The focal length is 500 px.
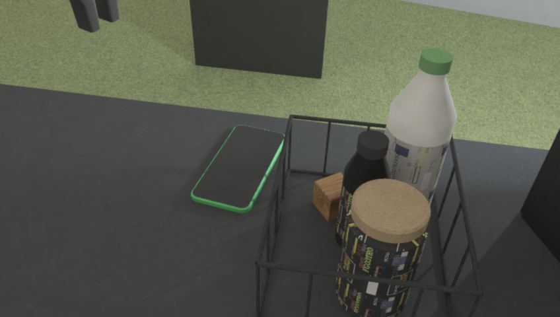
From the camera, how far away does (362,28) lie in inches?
108.38

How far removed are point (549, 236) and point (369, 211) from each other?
0.27 meters

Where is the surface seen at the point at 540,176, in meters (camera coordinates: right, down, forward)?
(0.294, 0.020, 0.559)

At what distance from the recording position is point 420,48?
2.58 m

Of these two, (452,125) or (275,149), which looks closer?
(452,125)

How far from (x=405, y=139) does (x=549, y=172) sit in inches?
7.01

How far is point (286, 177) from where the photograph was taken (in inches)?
25.05

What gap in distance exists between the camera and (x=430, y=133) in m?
0.49

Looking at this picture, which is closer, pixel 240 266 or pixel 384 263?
pixel 384 263

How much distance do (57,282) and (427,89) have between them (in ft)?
1.38

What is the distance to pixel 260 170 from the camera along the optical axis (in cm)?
64.3

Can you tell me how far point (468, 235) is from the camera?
455 mm

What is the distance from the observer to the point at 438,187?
63.8cm

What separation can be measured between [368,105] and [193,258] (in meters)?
1.72

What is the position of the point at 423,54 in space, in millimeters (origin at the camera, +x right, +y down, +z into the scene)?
(136, -99, 471)

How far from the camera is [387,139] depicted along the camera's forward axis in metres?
0.48

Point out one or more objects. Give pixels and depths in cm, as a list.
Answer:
- bottle (422, 124): 48.5 cm
- block (328, 195): 56.8 cm
- phone (239, 169): 64.3 cm
- jar (382, 246): 41.3 cm

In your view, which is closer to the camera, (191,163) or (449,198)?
(449,198)
